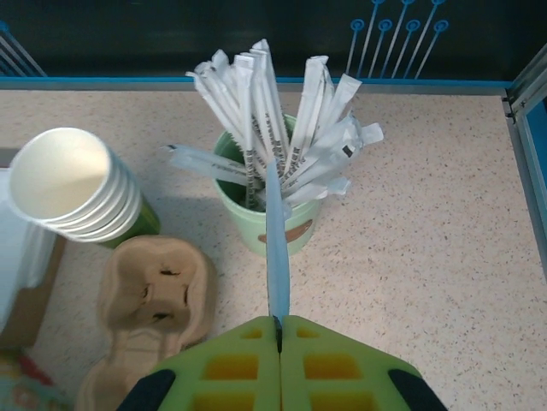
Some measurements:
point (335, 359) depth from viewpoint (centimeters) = 7.0
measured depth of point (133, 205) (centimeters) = 33.3
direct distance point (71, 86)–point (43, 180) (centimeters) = 32.1
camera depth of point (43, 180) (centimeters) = 30.1
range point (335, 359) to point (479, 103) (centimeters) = 55.7
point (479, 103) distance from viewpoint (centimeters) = 50.1
